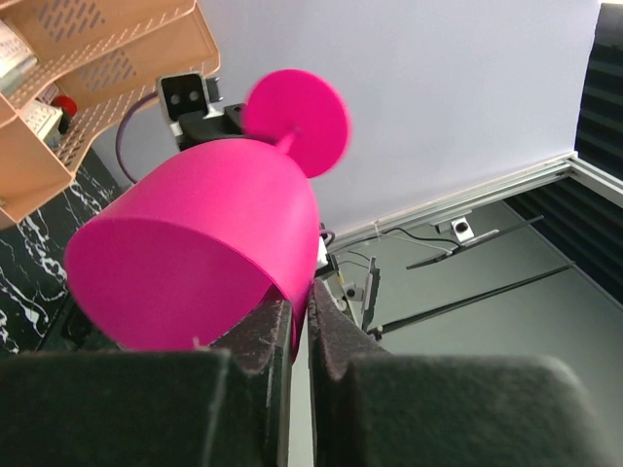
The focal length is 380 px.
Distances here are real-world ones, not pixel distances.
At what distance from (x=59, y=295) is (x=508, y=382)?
55.3 centimetres

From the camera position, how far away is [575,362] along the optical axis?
2.650 metres

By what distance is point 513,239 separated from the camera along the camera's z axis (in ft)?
11.561

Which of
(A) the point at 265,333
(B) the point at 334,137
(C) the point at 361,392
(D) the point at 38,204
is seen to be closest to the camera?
(C) the point at 361,392

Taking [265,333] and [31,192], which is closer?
[265,333]

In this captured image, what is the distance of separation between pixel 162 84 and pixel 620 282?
3.484 metres

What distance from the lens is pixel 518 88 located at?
76.1cm

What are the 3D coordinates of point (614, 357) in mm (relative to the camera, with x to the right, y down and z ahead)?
(2154, 843, 2616)

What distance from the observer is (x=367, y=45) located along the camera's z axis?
0.668 meters

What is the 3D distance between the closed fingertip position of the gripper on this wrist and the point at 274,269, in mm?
40

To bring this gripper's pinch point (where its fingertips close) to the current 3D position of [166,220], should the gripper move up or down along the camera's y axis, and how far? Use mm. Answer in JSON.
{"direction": "up", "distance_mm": 23}

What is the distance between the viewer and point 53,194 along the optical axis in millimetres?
418

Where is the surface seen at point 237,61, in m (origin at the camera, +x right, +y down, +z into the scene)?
(-0.116, -0.301, 0.655)

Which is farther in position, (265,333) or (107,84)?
(107,84)

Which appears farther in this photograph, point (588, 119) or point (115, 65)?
point (588, 119)

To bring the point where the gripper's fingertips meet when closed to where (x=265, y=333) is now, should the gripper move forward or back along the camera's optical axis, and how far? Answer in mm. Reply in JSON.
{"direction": "back", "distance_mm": 62}

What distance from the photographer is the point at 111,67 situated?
0.587m

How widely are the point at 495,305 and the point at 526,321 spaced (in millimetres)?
248

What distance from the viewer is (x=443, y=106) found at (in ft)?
2.498

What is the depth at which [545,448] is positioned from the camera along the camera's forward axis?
0.094 ft

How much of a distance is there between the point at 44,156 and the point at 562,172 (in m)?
1.001

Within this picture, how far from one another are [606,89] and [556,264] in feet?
4.872

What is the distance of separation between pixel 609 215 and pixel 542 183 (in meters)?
2.405

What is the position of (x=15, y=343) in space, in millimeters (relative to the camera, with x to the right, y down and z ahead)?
(-301, 112, 391)

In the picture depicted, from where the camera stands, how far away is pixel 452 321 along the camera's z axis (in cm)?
310.8

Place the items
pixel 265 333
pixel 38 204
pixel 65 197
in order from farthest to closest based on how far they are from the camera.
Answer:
1. pixel 65 197
2. pixel 38 204
3. pixel 265 333

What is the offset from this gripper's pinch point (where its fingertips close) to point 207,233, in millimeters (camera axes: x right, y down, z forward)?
(-24, -20, -46)
